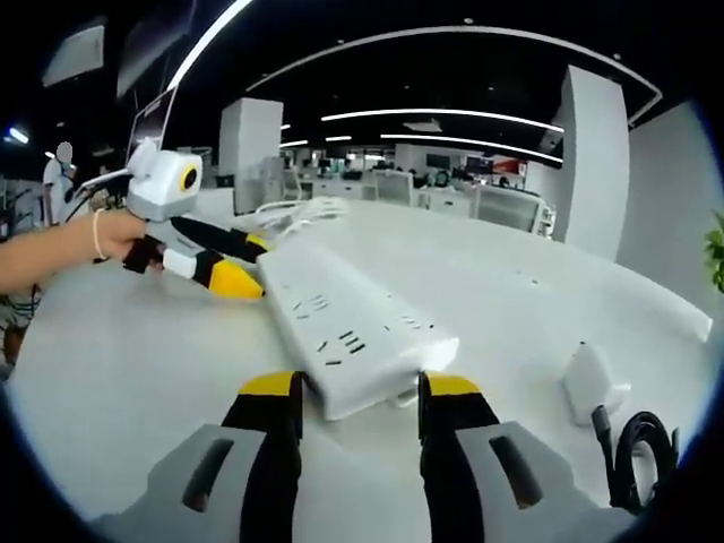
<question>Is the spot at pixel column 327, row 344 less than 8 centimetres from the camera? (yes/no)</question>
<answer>No.</answer>
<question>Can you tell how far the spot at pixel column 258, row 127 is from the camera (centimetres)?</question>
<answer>Around 357.0 centimetres.</answer>
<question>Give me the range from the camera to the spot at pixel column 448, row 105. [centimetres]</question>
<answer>Around 356.9 centimetres.</answer>
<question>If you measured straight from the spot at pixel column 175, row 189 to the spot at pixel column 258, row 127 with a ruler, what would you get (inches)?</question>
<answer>Around 180.9 inches.</answer>
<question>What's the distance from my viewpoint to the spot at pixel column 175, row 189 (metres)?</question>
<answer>Around 0.168 metres.</answer>
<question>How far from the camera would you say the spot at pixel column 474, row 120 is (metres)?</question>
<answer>Around 3.847 metres.</answer>
